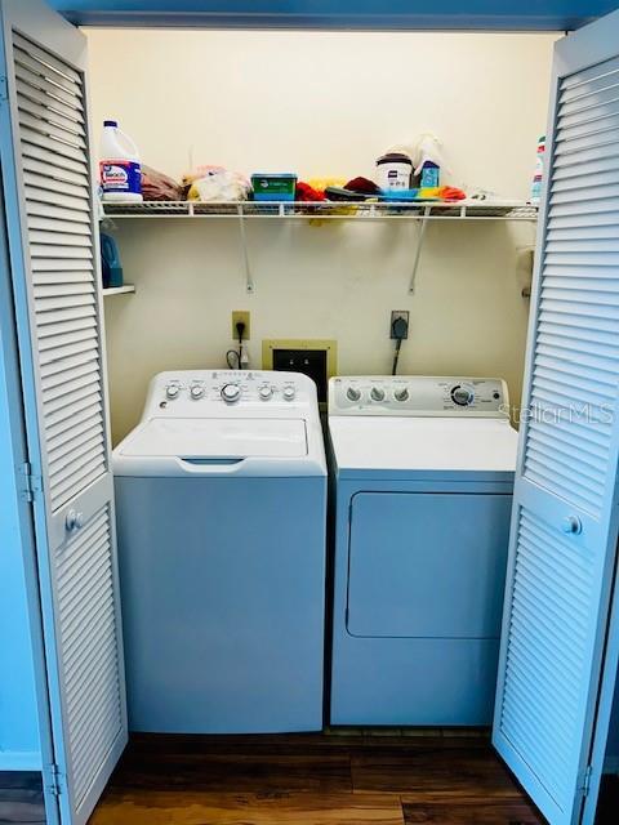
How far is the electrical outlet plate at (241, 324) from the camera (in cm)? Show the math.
Edge pixels: (245, 310), (245, 340)
True span ≈ 12.2 cm
Span in pixels = 340 - 310 = 30 px
Focal length ≈ 580 px
Distance from the camera = focal length × true span / span in pixels = 580 × 12.2 / 30 = 235.9 cm
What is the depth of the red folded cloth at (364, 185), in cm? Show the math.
Edge pixels: (345, 183), (380, 191)
True span ≈ 12.3 cm
Span in pixels = √((380 - 345)² + (191 - 183)²) = 36 px
Distance from the camera = focal length × true span / span in pixels = 580 × 12.3 / 36 = 198.2 cm
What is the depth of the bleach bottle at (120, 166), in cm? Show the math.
Edge pixels: (113, 119), (115, 202)
True span ≈ 27.4 cm
Span in pixels = √((115 - 113)² + (202 - 119)²) = 83 px
Distance from the camera = focal length × true span / span in pixels = 580 × 27.4 / 83 = 191.5 cm
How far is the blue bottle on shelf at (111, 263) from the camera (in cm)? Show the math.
Edge pixels: (108, 233), (112, 288)
True span ≈ 20.5 cm
Span in pixels = √((112 - 108)² + (288 - 233)²) = 55 px
Distance from the camera = focal length × true span / span in pixels = 580 × 20.5 / 55 = 216.2 cm
